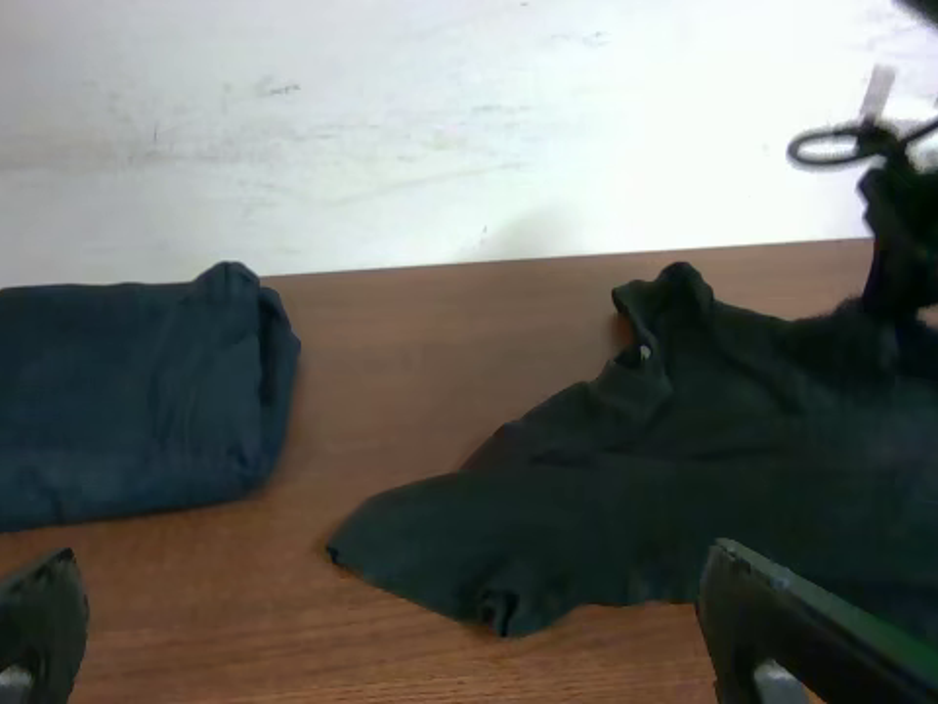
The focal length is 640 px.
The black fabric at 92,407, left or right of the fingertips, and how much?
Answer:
Left by 17.7 cm.
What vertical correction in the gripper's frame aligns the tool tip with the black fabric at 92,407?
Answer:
Down by 11.9 cm.
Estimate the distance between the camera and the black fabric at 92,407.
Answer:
37.0 cm.
